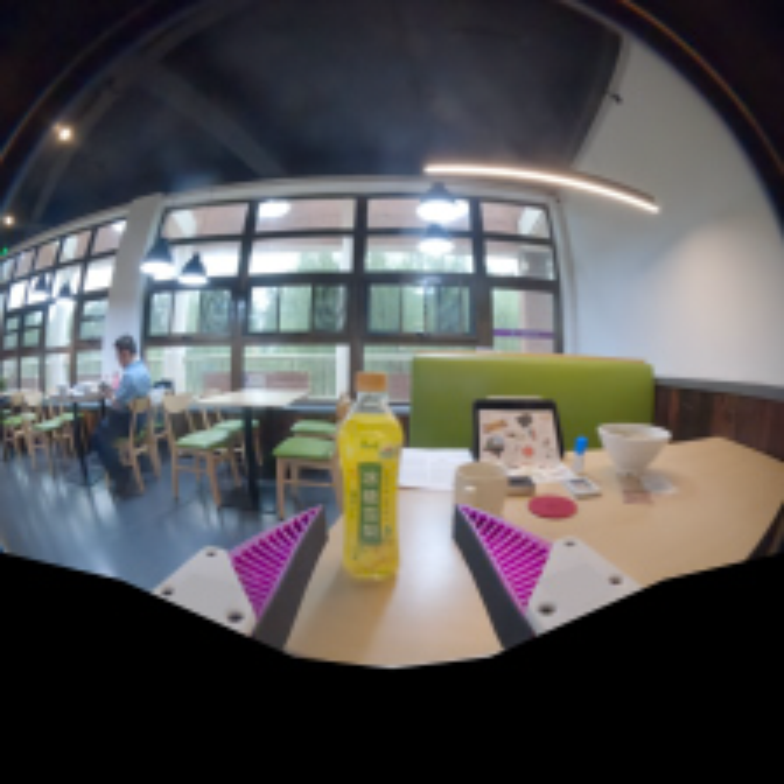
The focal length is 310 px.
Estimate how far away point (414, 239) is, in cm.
311.3
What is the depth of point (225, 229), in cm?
285.0
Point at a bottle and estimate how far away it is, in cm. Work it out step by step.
Location: (369, 435)
Edge pixels: (344, 476), (397, 476)
Size in pixels = 397 − 344 = 53 px
True size ≈ 4.7 cm
Distance from the camera = focal length × true size ÷ size in pixels = 310 × 4.7 ÷ 53 = 27.5 cm
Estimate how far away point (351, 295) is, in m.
3.17
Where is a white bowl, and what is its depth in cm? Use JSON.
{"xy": [631, 446], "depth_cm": 47.9}
